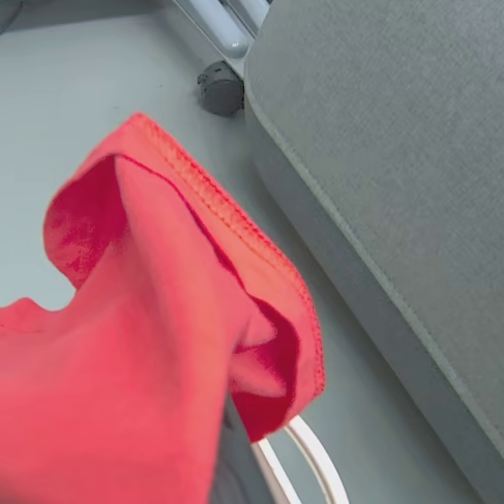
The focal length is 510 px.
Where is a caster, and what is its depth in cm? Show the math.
Pixel: (219, 88)
Opposite edges: (220, 62), (220, 116)
Size in pixels = 116 − 62 = 54 px
True size ≈ 6.3 cm
Depth = focal length × true size ÷ size in pixels = 510 × 6.3 ÷ 54 = 59.5 cm
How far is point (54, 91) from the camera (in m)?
0.586
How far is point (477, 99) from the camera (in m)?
0.312
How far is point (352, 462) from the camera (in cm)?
47.8
